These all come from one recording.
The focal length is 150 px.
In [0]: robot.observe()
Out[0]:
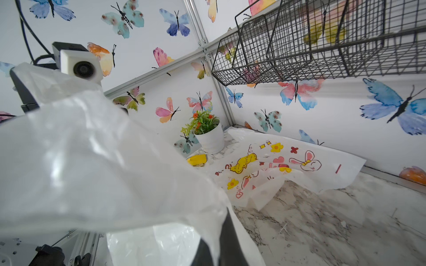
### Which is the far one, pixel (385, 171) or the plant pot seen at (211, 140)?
the plant pot seen at (211, 140)

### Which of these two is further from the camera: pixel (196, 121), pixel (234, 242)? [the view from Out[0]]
pixel (196, 121)

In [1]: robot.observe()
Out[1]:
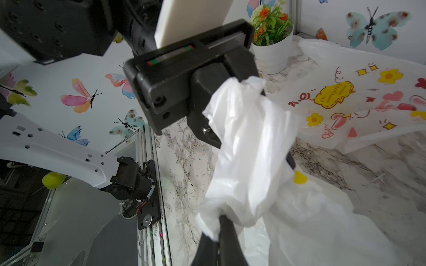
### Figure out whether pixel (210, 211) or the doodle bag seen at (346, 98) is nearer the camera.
pixel (210, 211)

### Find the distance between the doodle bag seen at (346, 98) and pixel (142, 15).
39.2 centimetres

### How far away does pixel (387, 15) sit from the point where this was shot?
37.3 centimetres

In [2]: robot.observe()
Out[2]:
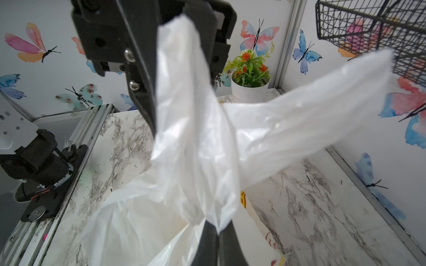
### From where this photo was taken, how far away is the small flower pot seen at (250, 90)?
45.0 centimetres

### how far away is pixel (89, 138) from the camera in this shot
49.9 centimetres

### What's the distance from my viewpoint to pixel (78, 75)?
52.8 centimetres

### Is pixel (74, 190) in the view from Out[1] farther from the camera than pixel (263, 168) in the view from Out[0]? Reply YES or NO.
YES

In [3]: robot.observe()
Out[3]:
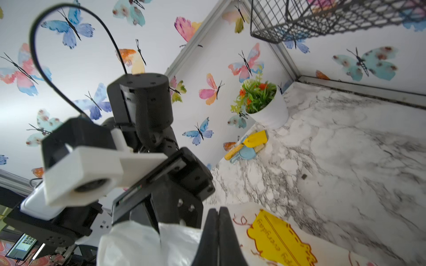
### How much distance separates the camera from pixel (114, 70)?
54.1 centimetres

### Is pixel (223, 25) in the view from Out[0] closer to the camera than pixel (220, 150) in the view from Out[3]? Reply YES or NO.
YES

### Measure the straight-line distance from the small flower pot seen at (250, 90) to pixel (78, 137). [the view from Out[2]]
58.7 centimetres

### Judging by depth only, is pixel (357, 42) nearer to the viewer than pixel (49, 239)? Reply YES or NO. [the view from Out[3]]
NO

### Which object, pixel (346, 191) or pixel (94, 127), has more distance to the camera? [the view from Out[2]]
pixel (94, 127)

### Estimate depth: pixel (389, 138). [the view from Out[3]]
30.1 centimetres

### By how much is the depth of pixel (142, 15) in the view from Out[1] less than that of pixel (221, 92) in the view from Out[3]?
52.8 centimetres

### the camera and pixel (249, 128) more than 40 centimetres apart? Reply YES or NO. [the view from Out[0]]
YES

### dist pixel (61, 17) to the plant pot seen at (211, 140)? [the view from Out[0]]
66.1 centimetres

